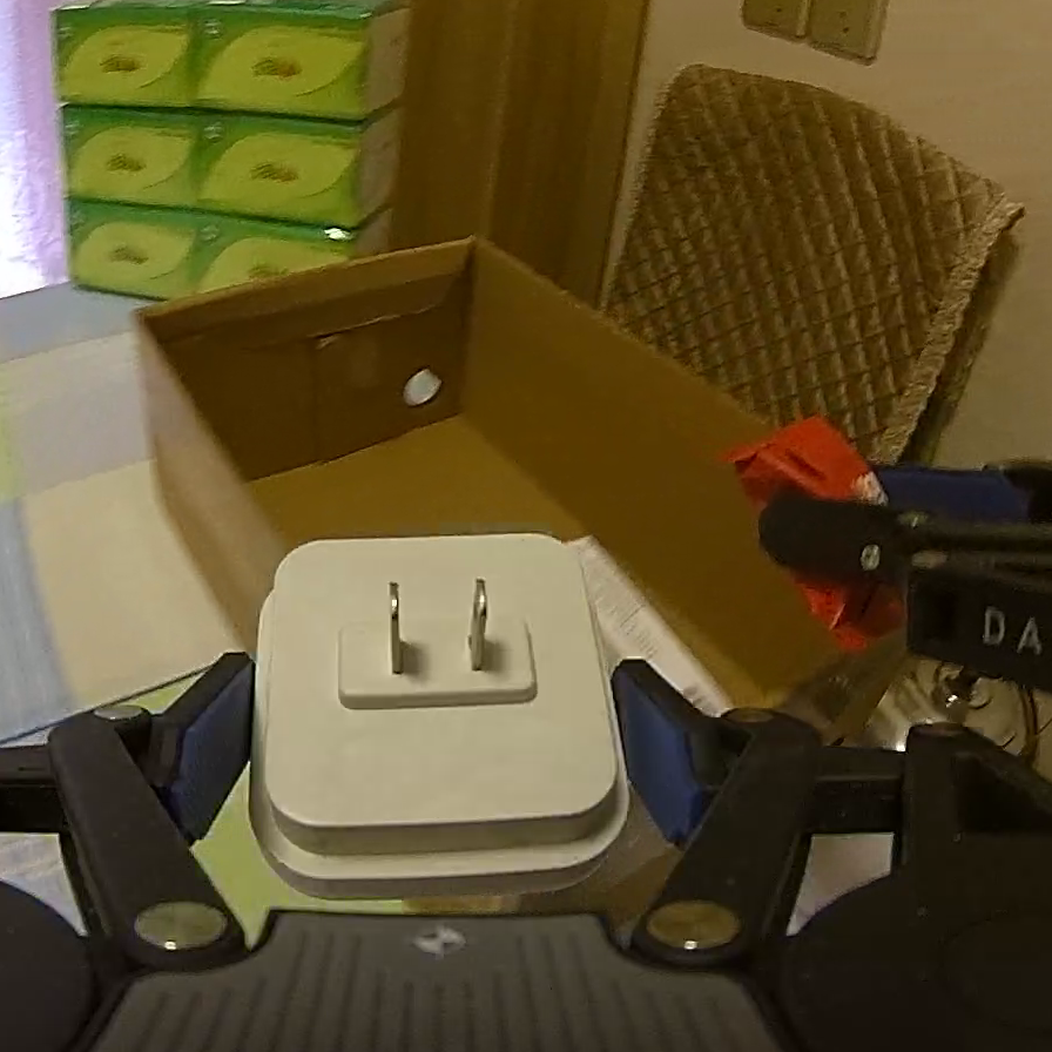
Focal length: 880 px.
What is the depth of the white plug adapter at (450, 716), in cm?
13.5
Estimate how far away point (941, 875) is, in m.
0.060
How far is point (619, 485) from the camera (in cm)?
46.9
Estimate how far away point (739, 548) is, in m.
0.403
